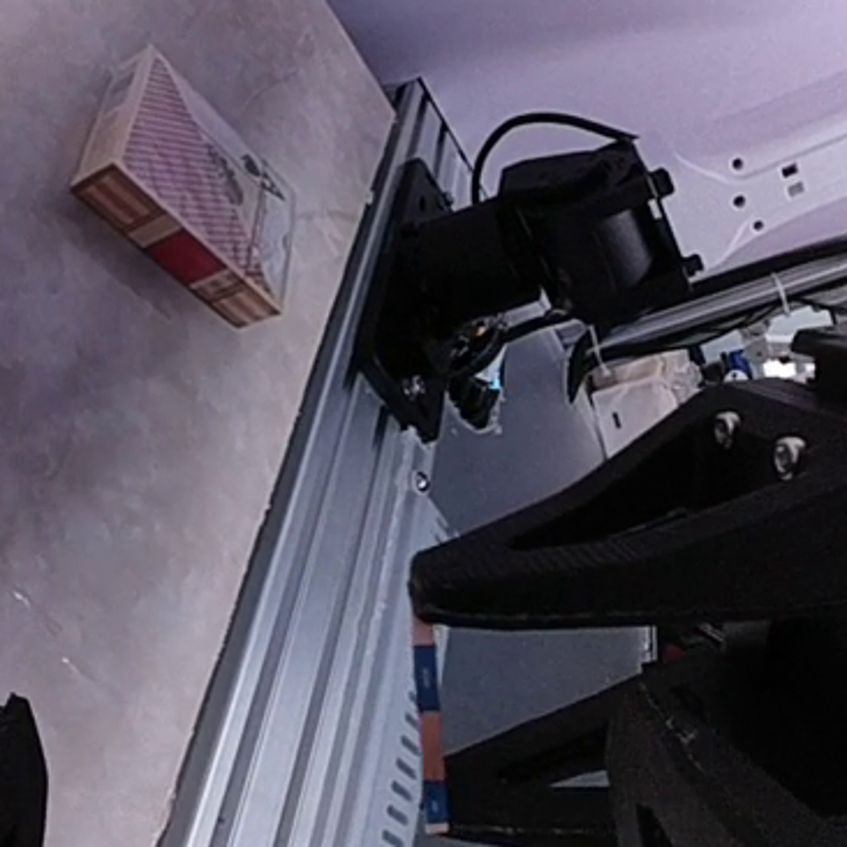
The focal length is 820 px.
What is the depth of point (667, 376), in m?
0.764
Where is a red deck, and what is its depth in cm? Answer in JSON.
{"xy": [186, 188], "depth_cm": 27.3}
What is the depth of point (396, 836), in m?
0.288
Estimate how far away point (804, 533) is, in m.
0.101
